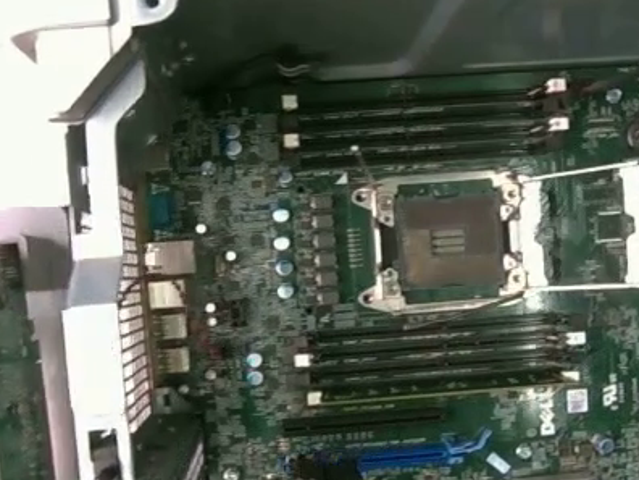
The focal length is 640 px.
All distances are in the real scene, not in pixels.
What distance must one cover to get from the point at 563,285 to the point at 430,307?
0.250ft

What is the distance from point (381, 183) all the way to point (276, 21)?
4.45 inches

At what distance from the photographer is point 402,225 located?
0.353 m

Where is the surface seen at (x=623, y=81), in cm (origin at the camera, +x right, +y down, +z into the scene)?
(16.9, -8.8, 36.9)

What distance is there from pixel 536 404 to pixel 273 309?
0.516 feet

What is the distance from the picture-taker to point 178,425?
0.312 metres

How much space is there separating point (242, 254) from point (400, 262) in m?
0.087

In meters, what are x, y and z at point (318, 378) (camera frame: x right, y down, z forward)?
(-0.001, 0.075, 0.339)

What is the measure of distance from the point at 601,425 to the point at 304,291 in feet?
0.604

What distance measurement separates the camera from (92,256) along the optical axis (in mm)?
212

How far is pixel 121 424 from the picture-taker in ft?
0.643

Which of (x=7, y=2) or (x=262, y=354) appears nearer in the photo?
(x=7, y=2)

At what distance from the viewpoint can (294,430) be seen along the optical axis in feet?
1.116

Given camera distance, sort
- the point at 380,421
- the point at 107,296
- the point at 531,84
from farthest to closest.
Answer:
1. the point at 531,84
2. the point at 380,421
3. the point at 107,296

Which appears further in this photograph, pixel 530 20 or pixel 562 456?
pixel 562 456

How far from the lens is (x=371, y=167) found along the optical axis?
355 millimetres

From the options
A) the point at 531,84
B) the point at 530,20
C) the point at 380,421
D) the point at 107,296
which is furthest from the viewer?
the point at 531,84

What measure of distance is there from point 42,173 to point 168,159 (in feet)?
0.292

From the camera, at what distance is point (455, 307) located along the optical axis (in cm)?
35.4

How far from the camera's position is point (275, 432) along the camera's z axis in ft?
1.130

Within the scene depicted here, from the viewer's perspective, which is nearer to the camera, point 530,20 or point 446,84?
point 530,20

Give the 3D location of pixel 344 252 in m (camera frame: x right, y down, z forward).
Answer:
(0.013, 0.008, 0.352)

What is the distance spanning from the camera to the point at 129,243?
11.54 inches
